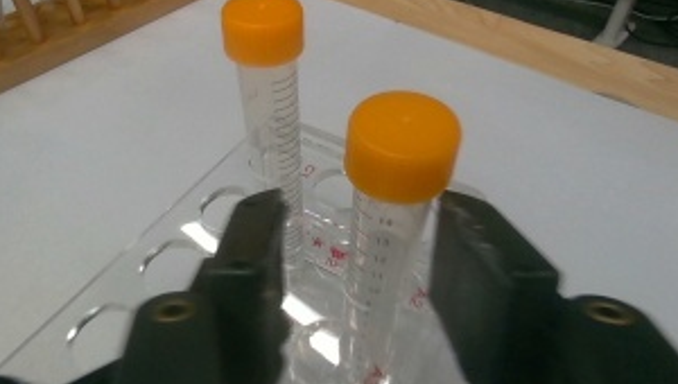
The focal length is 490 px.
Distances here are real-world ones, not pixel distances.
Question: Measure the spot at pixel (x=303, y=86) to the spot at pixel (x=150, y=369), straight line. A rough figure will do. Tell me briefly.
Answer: 266 mm or so.

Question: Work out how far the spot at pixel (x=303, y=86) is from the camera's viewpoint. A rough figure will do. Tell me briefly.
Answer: Estimated at 308 mm.

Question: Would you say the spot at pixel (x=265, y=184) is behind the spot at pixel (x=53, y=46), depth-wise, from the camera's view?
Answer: No.

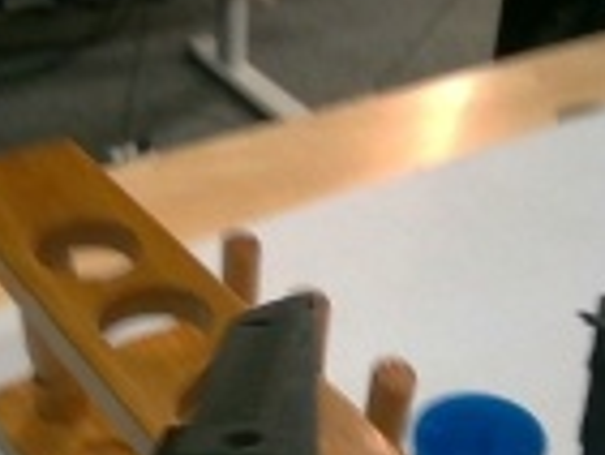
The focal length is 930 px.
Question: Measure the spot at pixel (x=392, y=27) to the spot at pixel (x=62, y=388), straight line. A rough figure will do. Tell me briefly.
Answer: 2080 mm or so.

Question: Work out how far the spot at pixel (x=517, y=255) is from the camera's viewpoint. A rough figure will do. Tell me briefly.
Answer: Estimated at 366 mm.

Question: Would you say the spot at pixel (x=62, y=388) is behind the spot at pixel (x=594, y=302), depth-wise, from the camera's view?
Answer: No.

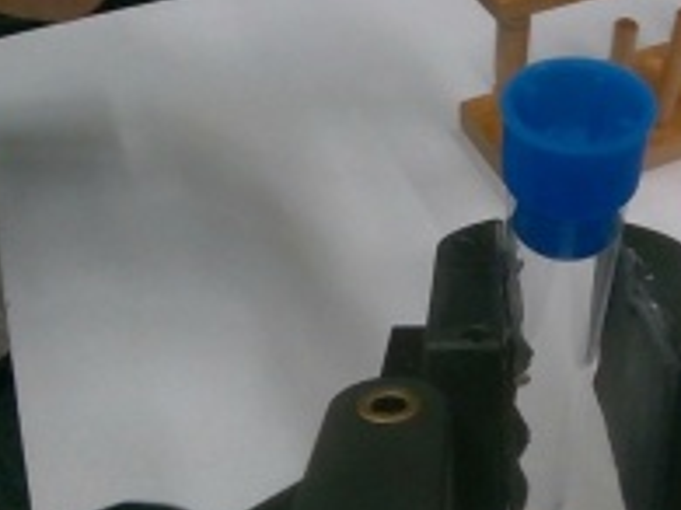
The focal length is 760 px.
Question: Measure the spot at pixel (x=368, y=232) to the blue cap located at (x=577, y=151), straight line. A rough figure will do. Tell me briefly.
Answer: 267 mm or so.

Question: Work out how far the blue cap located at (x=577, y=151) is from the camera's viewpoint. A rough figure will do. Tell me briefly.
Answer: Estimated at 59 mm.

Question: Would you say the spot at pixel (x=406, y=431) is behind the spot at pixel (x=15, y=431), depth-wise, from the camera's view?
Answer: No.

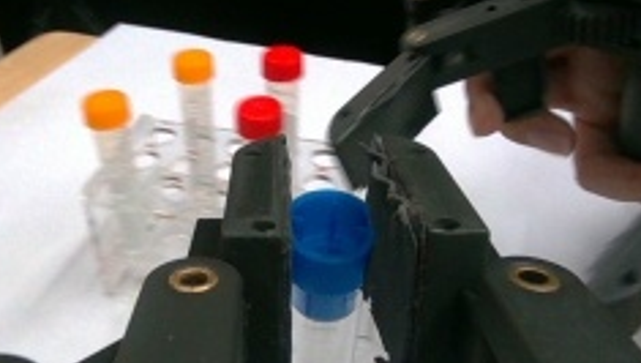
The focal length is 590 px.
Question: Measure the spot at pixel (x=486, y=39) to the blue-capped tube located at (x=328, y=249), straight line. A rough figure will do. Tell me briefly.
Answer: 118 mm or so.

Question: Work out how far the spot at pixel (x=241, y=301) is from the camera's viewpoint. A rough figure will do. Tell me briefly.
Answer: Estimated at 66 mm.

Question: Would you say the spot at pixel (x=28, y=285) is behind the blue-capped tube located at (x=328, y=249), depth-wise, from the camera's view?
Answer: Yes.

